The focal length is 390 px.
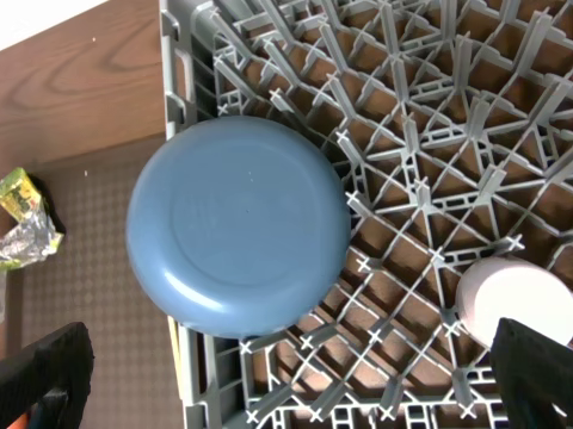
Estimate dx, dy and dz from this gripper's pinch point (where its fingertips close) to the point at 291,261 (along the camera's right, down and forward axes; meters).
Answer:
(0.002, 0.002, 0.207)

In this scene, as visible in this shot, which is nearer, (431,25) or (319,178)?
(319,178)

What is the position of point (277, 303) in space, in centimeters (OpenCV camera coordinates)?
(-0.7, 6.8, 29.9)

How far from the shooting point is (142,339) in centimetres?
45.8

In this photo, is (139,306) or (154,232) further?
(139,306)

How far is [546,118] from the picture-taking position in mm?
318

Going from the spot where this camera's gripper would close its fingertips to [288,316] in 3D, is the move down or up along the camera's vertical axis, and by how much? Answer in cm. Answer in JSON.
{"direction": "down", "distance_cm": 4.7}

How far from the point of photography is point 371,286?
0.375m

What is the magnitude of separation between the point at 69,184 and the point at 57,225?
0.195 feet

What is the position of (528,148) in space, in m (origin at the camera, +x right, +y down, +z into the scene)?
(0.215, -0.059, 0.338)

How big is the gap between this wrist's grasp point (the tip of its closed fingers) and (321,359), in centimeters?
31.0

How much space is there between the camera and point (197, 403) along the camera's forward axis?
32.9 centimetres

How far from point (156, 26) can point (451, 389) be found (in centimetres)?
55.7

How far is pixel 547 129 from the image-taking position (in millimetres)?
330

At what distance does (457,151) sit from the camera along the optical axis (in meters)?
0.351

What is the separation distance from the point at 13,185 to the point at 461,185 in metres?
0.586

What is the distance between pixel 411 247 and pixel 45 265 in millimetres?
477

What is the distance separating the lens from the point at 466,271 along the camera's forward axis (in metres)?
0.320

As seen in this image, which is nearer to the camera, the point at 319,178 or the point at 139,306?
the point at 319,178

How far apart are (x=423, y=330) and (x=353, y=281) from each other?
0.253 ft

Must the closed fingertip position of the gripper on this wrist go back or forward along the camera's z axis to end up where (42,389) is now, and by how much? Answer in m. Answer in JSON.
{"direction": "back", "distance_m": 0.022}

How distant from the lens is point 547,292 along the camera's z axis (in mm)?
238

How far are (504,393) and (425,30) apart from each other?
0.386m

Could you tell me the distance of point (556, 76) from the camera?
12.80 inches

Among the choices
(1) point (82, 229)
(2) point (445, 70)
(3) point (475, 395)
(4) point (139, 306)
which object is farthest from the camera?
(1) point (82, 229)

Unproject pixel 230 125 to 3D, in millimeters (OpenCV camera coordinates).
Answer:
(-46, -75, 326)

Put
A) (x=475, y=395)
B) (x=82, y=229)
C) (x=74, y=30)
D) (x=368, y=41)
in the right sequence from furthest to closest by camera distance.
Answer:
(x=74, y=30) → (x=82, y=229) → (x=368, y=41) → (x=475, y=395)
